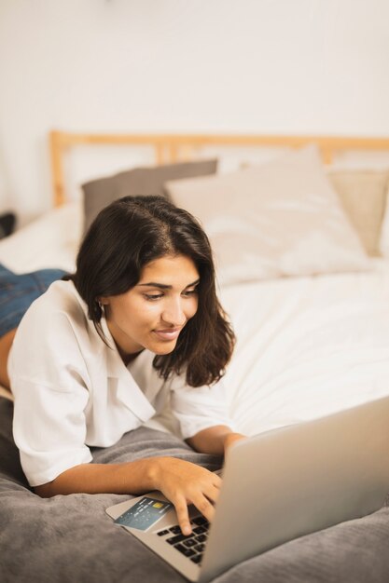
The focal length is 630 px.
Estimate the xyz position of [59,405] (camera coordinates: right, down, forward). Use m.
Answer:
(-0.22, 0.18, 1.00)

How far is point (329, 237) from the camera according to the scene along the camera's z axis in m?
2.18

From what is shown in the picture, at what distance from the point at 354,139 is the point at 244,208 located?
955mm

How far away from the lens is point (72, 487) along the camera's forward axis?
38.5 inches

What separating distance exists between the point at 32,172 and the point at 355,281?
1586 mm

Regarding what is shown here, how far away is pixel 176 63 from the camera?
2.79m

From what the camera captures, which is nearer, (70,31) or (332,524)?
(332,524)

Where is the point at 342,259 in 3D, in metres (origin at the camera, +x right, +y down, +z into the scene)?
(0.51, -0.11, 2.16)

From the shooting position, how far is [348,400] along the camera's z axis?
1292 millimetres

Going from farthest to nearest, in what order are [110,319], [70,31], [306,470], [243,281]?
[70,31], [243,281], [110,319], [306,470]

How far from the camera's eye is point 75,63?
2742 mm

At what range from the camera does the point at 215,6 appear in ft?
9.03

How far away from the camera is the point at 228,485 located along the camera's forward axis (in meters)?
0.66

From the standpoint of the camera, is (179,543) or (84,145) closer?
(179,543)

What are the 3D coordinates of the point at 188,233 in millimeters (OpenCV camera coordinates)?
(-9, -96, 1032)

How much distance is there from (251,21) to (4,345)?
1.99m

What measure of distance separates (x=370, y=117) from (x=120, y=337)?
2156mm

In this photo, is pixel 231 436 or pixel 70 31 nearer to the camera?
pixel 231 436

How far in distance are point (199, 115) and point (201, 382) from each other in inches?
76.4

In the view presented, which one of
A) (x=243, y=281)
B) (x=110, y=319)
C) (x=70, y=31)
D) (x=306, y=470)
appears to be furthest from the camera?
(x=70, y=31)

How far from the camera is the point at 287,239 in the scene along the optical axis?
2133 millimetres

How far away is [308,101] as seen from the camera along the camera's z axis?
285 cm

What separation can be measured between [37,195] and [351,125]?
147cm
